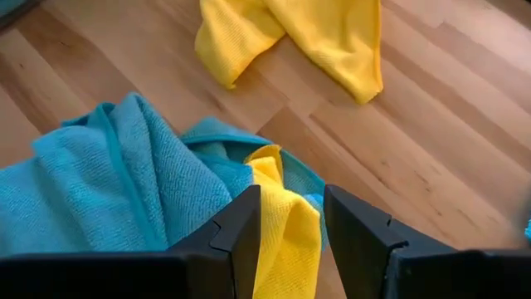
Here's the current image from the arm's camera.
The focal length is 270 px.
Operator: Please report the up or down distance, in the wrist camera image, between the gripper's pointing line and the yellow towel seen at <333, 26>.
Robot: up by 3.0 inches
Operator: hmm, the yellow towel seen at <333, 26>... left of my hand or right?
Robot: right
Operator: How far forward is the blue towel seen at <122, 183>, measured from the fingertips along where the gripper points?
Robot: 1.7 inches
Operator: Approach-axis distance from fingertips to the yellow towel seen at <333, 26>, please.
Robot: 6.7 inches
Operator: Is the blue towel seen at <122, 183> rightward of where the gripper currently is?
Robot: nope
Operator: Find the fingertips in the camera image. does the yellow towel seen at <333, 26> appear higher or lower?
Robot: higher
